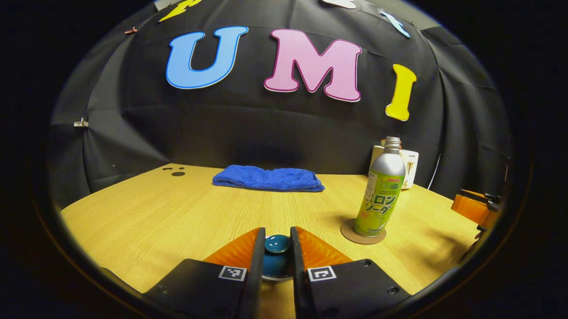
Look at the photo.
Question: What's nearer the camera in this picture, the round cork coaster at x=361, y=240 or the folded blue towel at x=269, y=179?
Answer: round cork coaster

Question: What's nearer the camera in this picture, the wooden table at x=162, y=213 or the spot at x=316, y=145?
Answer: wooden table at x=162, y=213

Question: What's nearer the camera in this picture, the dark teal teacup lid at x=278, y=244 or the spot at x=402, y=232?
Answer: dark teal teacup lid at x=278, y=244

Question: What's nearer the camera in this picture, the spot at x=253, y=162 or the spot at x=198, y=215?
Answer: spot at x=198, y=215

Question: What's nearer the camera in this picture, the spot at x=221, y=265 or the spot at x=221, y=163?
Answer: spot at x=221, y=265

